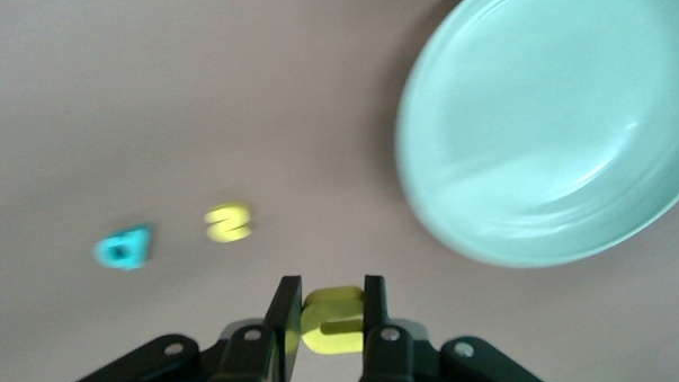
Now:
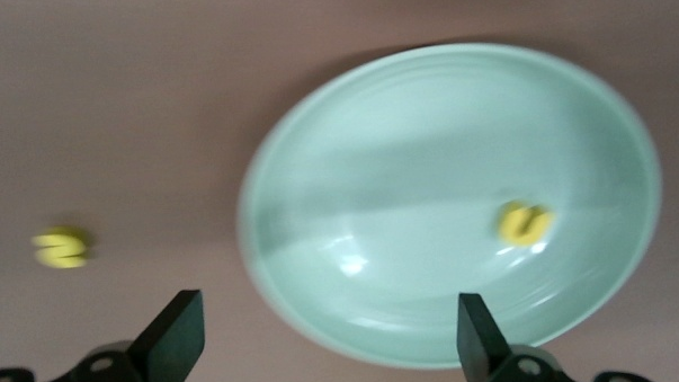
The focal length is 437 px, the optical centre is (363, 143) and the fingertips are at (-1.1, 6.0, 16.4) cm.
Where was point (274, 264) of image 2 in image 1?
[440, 206]
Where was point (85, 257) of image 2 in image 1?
[251, 227]
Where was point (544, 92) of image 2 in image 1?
out of view
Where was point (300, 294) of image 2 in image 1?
[462, 225]
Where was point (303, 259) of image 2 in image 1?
[460, 195]
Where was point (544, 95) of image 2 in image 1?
out of view
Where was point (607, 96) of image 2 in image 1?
out of view
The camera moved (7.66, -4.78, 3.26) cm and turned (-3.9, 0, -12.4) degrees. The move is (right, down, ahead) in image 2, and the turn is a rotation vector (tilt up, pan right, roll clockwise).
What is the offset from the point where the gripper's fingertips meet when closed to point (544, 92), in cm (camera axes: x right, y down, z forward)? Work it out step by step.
Match in image 1: out of view, so can't triangulate
Depth ≈ 19.3 cm
Right of the camera = (x - centre x) · depth / focal length = (544 - 363) · 19.3 / 437 = 8.0 cm
Down from the camera = (y - centre y) · depth / focal length = (92 - 143) · 19.3 / 437 = -2.3 cm
Offset = (right, down, depth) - fingertips = (8.0, -2.3, 19.3) - (-1.1, 6.0, 16.4) = (9.1, -8.3, 2.9) cm
Between the fingers? no
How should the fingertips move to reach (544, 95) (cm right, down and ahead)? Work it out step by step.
Match in image 1: out of view, so can't triangulate
Depth ≈ 19.4 cm
Right of the camera = (x - centre x) · depth / focal length = (544 - 363) · 19.4 / 437 = 8.0 cm
Down from the camera = (y - centre y) · depth / focal length = (95 - 143) · 19.4 / 437 = -2.1 cm
Offset = (right, down, depth) - fingertips = (8.0, -2.1, 19.4) - (-1.1, 6.0, 16.4) = (9.1, -8.1, 3.0) cm
Between the fingers? no
